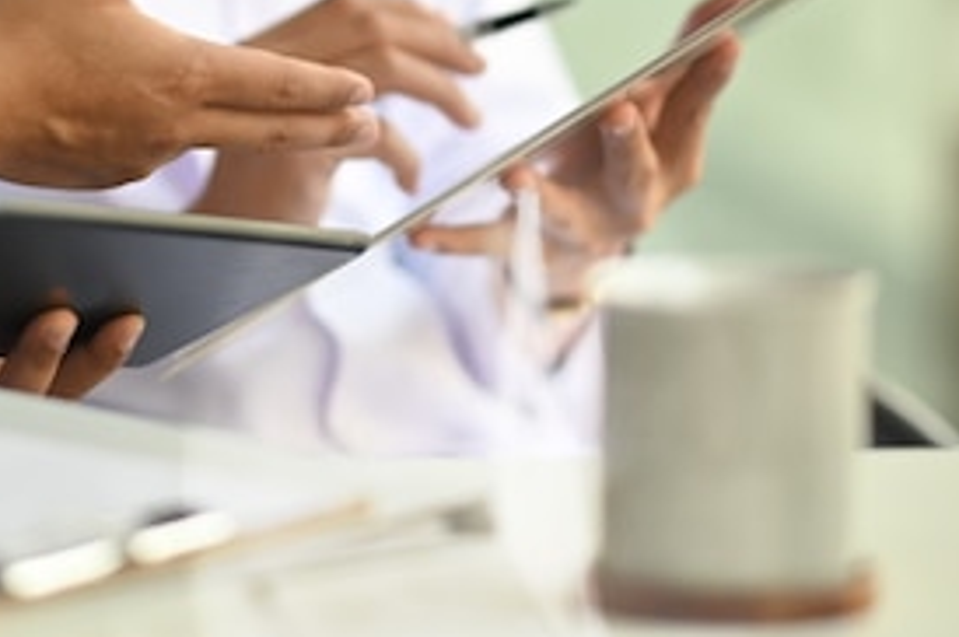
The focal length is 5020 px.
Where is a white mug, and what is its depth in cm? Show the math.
Position in the image: (733, 439)
Edge pixels: (729, 617), (740, 264)
Span in the image = sqrt((740 - 729)^2 + (617 - 264)^2) = 353 px
Real span ≈ 9.5 cm
Depth = focal length * real span / span in the image = 5020 * 9.5 / 353 = 135.1 cm
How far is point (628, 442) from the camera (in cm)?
135.7
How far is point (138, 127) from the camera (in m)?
1.794
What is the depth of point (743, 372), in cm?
134.0
